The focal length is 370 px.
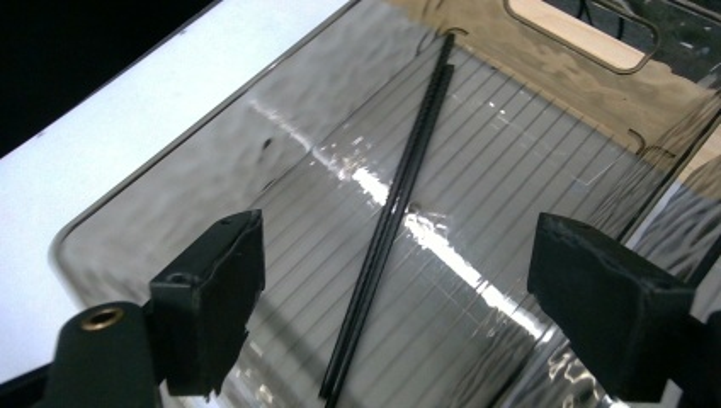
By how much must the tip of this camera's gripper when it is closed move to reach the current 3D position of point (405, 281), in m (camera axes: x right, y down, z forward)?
(0.016, 0.032, 0.085)

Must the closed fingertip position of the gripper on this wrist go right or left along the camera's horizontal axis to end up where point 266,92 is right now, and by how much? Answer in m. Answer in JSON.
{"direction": "left", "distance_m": 0.054}

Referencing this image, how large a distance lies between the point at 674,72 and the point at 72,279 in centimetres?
28.1

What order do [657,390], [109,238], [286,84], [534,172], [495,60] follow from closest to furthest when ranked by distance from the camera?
[657,390]
[109,238]
[286,84]
[534,172]
[495,60]

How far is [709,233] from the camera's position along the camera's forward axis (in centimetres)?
19.1

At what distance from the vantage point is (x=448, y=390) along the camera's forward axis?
0.177 meters

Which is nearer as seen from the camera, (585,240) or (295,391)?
(585,240)

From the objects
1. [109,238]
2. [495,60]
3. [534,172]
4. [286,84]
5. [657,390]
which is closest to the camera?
[657,390]

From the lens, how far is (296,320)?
0.196m

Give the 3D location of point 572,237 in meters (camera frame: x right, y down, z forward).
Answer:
(0.047, 0.007, 0.081)

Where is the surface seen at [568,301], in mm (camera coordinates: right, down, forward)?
(47, 21, 82)

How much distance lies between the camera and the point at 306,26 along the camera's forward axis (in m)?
0.279

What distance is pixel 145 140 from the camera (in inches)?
9.92

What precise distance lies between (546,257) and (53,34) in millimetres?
377

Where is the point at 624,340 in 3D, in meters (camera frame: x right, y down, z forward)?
(0.048, 0.024, 0.066)

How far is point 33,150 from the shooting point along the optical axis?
25.7cm

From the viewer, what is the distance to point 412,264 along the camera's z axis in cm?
20.1

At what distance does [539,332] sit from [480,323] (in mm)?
29

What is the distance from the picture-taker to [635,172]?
208mm

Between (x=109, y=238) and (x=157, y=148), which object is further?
(x=157, y=148)

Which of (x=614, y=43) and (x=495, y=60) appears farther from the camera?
(x=495, y=60)

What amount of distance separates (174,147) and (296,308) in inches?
3.98

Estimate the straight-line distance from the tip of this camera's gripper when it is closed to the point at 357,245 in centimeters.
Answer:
9.6

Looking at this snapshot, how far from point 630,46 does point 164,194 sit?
24.4cm

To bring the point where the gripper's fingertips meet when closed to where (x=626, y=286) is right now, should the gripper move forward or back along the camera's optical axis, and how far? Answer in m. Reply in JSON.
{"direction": "back", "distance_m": 0.047}

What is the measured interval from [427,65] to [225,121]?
14.6 cm

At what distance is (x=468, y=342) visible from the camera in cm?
18.4
